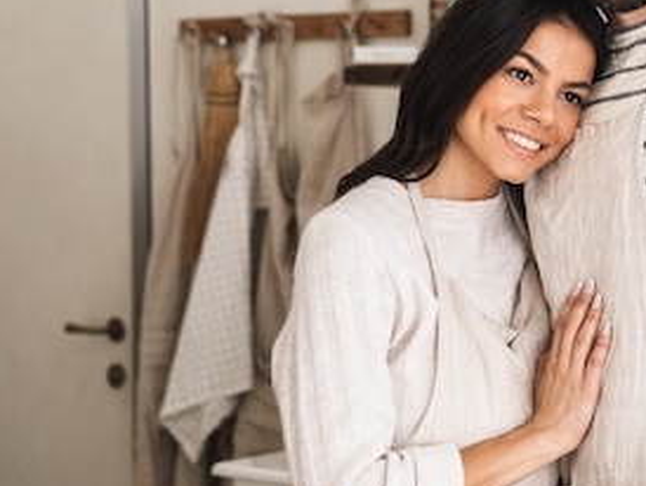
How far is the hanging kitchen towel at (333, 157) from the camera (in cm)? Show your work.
Edge pixels: (341, 70), (297, 231)
Real span ≈ 34.6 cm
Span in pixels = √((341 − 297)² + (231 − 70)²) = 167 px
Focal length ≈ 1880 px
Depth = focal length × real span / span in pixels = 1880 × 34.6 / 167 = 389.5 cm
